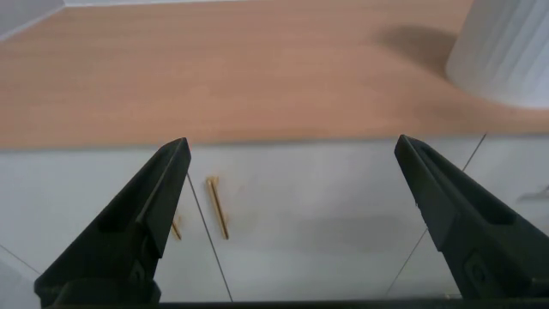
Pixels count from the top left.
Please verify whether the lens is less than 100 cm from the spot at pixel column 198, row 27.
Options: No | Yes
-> Yes
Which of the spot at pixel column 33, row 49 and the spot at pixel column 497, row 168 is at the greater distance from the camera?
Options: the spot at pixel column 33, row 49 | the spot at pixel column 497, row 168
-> the spot at pixel column 33, row 49
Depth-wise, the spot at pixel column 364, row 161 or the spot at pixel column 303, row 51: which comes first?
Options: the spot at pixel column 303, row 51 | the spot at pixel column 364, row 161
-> the spot at pixel column 364, row 161
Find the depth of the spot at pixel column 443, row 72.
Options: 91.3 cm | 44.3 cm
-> 44.3 cm
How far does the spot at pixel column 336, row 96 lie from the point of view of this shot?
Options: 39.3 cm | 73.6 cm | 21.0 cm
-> 39.3 cm
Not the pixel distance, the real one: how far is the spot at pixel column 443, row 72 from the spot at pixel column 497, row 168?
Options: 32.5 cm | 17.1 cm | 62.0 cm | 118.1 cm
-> 17.1 cm
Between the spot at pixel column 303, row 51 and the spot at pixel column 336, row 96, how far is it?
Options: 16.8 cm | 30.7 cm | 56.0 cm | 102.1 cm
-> 16.8 cm
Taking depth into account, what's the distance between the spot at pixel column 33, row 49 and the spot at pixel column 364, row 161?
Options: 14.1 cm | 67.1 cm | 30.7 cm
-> 67.1 cm
